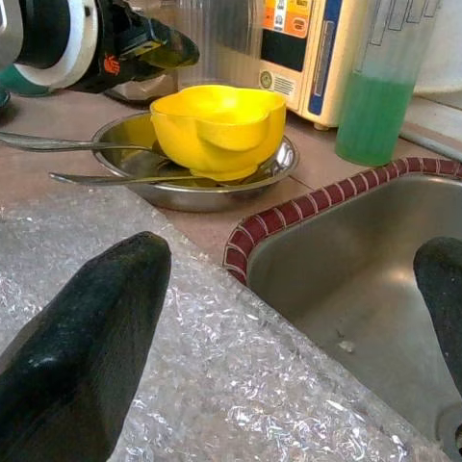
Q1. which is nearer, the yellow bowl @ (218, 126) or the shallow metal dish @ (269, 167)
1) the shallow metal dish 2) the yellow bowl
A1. 2) the yellow bowl

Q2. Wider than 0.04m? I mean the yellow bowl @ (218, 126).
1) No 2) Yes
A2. 2) Yes

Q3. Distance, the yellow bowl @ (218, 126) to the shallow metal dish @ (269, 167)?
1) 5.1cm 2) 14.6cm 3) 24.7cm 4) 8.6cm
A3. 4) 8.6cm

